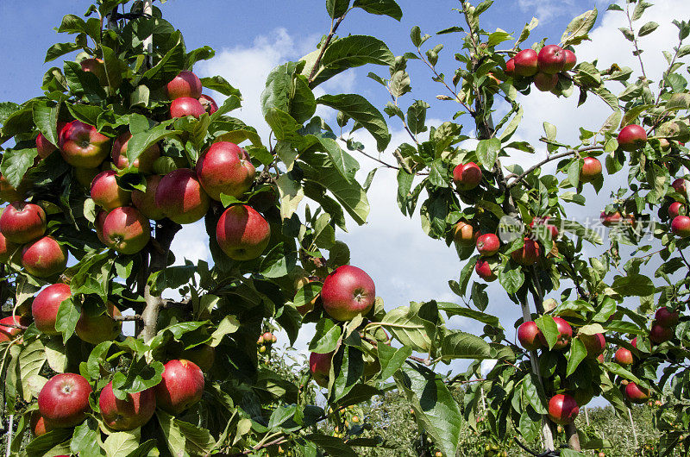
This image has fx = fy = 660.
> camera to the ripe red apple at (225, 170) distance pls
78.6 cm.
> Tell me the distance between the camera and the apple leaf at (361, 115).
81.4 cm.
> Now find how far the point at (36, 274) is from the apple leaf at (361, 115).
51.5 cm.
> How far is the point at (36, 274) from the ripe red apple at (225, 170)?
35.7 cm.
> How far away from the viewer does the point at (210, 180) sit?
79.3 cm.
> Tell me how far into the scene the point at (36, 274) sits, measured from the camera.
93.7 cm.
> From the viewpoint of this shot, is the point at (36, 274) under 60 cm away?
No.
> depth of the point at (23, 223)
91.1 cm.
